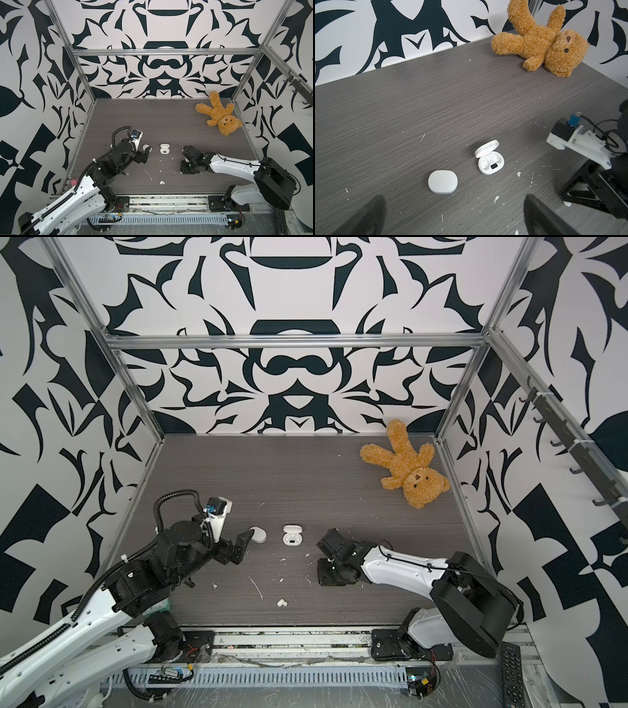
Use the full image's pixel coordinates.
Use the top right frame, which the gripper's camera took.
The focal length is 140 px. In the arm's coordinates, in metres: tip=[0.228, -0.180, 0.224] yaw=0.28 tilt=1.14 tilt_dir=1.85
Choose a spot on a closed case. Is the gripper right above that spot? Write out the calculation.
Closed case: pixel (442, 181)
Spot straight below the gripper: (451, 229)
Gap right in the picture ≈ -0.017 m
Gap up in the picture ≈ 0.072 m
Picture right, in the arm's axes = (cos(yaw), sin(yaw)) = (cos(0.28), sin(0.28)) = (0.961, 0.276)
Picture up, in the arm's axes = (-sin(yaw), cos(yaw)) = (-0.276, 0.961)
Move = gap right · picture right + gap up · picture up = -0.017 · (0.961, 0.276) + 0.072 · (-0.276, 0.961) = (-0.036, 0.064) m
Target = tip + move = (0.228, -0.180) + (-0.036, 0.064) = (0.192, -0.116) m
Distance to move = √((-0.036)² + 0.064²) = 0.073 m
Lined up (within 0.02 m)? 0.073 ≥ 0.02, so no
